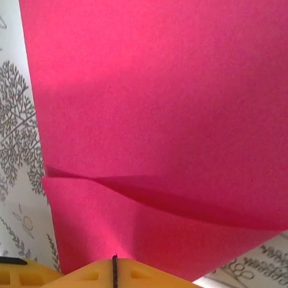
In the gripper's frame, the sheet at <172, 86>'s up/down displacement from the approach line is 0.053 m up.
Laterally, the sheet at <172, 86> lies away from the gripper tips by 0.016 m right.
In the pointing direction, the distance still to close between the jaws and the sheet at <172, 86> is 0.017 m.
